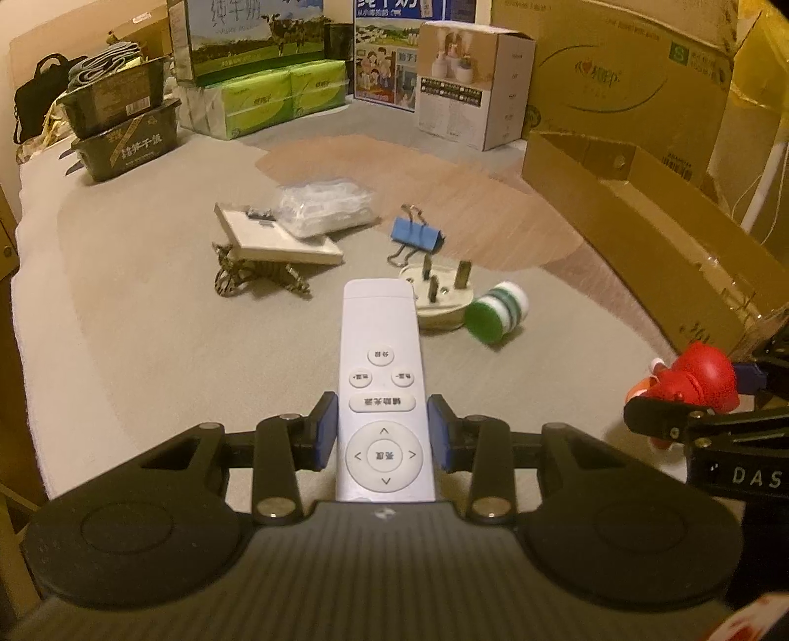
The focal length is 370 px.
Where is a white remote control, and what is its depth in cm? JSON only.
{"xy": [384, 461], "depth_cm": 12.6}
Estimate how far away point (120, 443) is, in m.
0.17
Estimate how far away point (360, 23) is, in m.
0.55
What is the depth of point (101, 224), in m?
0.34
